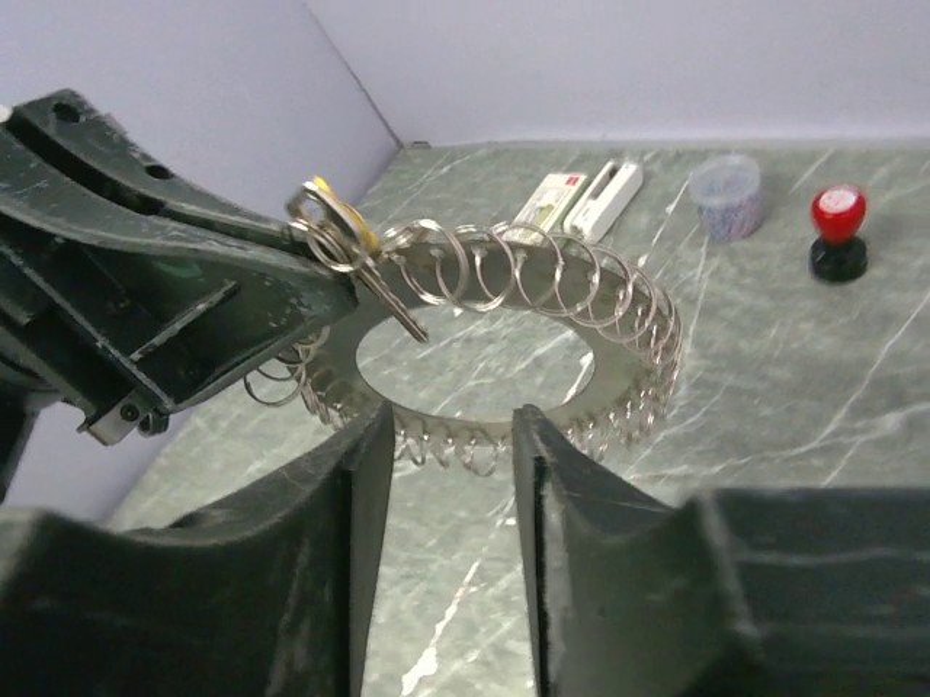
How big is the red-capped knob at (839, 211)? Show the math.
True size ~ 4.2 cm
Edges: (832, 188), (849, 240)
Size in the image = sqrt((849 - 832)**2 + (240 - 188)**2) = 55 px
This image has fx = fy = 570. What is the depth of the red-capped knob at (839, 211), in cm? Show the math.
Distance = focal length * true size / size in the image = 570 * 4.2 / 55 = 43.5 cm
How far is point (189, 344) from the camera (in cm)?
19.2
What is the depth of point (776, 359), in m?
0.449
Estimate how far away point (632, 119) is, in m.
0.688
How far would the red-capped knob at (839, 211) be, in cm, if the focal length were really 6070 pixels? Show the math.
Distance = focal length * true size / size in the image = 6070 * 4.2 / 55 = 463.5 cm
